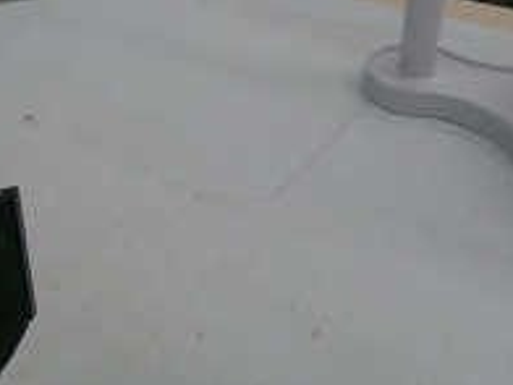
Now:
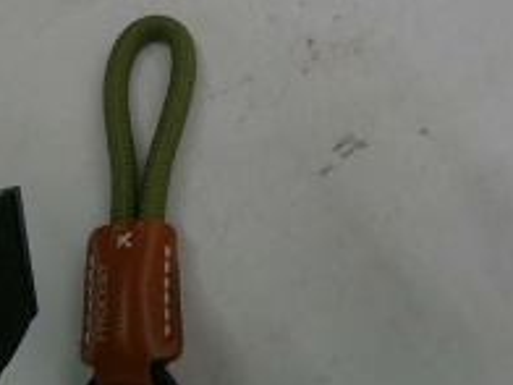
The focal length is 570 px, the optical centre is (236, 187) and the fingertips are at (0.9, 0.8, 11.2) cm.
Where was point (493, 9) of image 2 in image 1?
[99, 210]
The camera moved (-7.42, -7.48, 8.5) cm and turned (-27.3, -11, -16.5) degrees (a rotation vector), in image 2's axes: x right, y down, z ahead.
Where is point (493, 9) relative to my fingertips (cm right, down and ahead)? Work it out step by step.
In image 1: (99, 210)
Lens distortion: small
Without the rotation = (99, 210) rotated by (27.3, 11, 16.5) degrees = (244, -101)
Disparity in x = 244 − 493 = -249 px
Pixels from centre = 244 − 236 = 8 px
Depth = (focal length × move right − pixels from centre × move ahead) / disparity = (570 × (-7.42) − 8 × 8.5) / (-249) = (-4229.4 − 68) / (-249) = -4297.4 / (-249) = 17.3 cm
Right of the camera = (x − centre x) × depth / focal length = (493 − 236) × 17.3 / 570 = 7.8 cm
Down from the camera = (y − centre y) × depth / focal length = (9 − 187) × 17.3 / 570 = -5.4 cm
From the fingertips = (right, down, depth) − fingertips = (7.8, -5.4, 17.3) − (0.9, 0.8, 11.2) = (6.9, -6.2, 6.1) cm
Is that point where the fingertips would close? no
